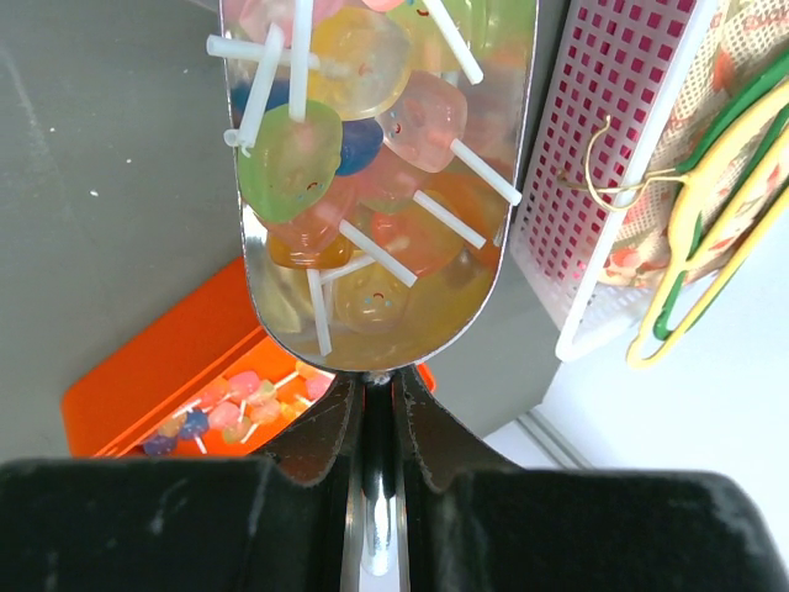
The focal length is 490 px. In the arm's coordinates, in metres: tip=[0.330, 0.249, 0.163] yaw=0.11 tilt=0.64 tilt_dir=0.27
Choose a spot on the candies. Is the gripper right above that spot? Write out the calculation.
Candies: at (359, 148)
Where the gripper would land: (205, 168)
Error right in the image ~ 0.002 m
Error up in the image ~ 0.065 m
Image right, in the arm's axes = (cos(yaw), sin(yaw)) = (cos(0.11), sin(0.11)) = (0.994, 0.110)
Image up, in the arm's axes = (-sin(yaw), cos(yaw)) = (-0.110, 0.994)
Move = error right * image right + error up * image up = 0.002 * (0.994, 0.110) + 0.065 * (-0.110, 0.994) = (-0.005, 0.065) m
Goal = tip + move = (0.330, 0.249) + (-0.005, 0.065) = (0.325, 0.314) m
Length of the move = sqrt((-0.005)**2 + 0.065**2) = 0.065 m
Lined up (within 0.02 m)? 0.065 >= 0.02, so no
